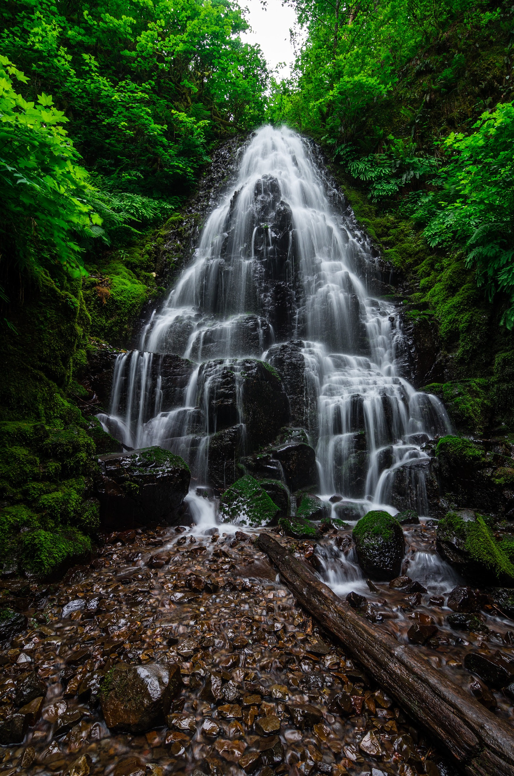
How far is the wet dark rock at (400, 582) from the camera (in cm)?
392.0
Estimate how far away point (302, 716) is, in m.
2.17
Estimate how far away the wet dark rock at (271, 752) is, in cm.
194.5
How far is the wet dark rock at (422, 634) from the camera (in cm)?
303.8
